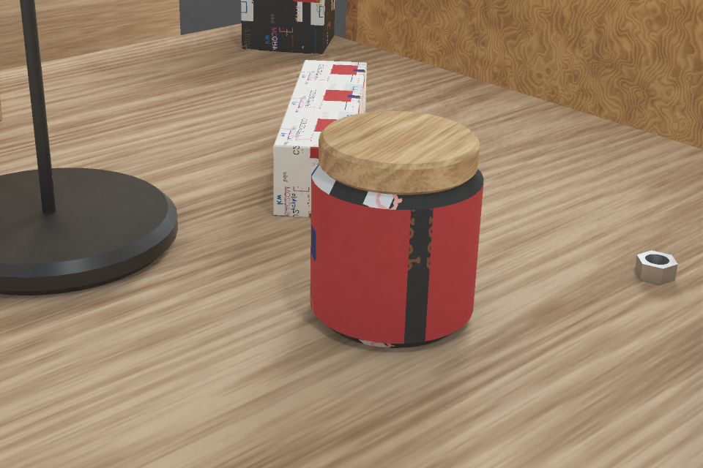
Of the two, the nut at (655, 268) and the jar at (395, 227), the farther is the nut.
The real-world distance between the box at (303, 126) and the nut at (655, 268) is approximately 22.6 cm.
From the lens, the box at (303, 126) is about 67.5 cm away.
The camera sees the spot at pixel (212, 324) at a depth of 54.4 cm.
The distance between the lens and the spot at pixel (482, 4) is 106.0 cm.
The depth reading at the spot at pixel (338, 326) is 52.7 cm.
